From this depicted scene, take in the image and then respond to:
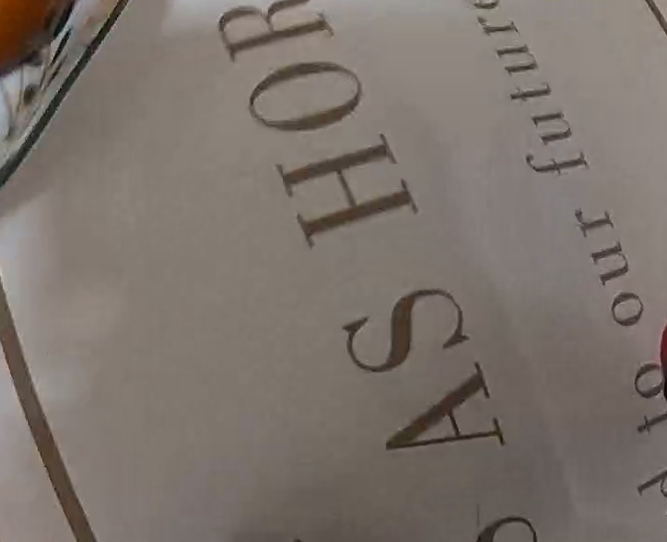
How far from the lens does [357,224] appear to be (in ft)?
0.444

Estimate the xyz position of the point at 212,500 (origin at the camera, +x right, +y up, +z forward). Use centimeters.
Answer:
(-2.8, -5.1, 11.7)

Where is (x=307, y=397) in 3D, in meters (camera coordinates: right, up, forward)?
(-0.006, -0.029, 0.125)

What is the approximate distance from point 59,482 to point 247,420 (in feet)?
0.156

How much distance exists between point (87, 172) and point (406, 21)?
9.4 centimetres

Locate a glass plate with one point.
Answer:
[107,8]

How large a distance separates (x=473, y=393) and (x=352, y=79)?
0.282 feet

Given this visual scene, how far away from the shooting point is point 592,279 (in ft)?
0.467

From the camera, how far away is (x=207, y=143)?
135 millimetres

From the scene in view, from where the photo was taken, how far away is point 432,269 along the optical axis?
0.136 metres

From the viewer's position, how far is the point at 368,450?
4.90 inches

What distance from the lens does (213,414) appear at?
121 mm

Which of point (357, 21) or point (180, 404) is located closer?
point (180, 404)

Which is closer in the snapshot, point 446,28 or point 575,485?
point 575,485

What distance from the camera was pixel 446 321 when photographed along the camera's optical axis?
0.133 meters

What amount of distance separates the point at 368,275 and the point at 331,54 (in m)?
0.062

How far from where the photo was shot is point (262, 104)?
13.9 centimetres
